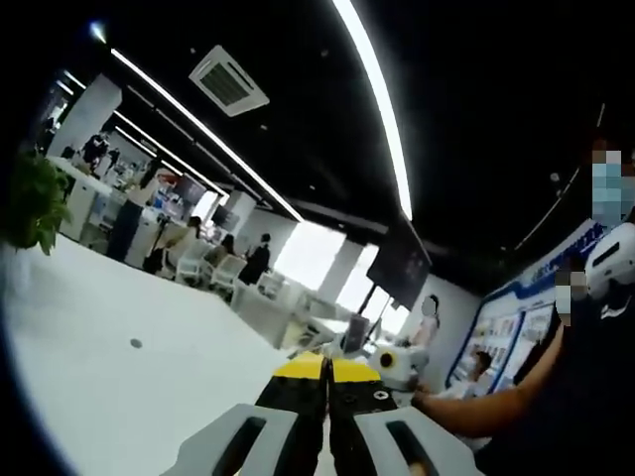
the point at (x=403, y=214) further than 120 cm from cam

No

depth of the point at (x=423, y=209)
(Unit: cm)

Around 299.8 cm.

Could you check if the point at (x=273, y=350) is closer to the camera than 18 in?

No

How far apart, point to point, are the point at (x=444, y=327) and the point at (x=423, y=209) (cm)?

Somewhere around 260.5 cm.

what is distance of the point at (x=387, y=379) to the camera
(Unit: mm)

Somewhere near 252 mm.

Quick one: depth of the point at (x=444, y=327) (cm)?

I'd estimate 386.1 cm.

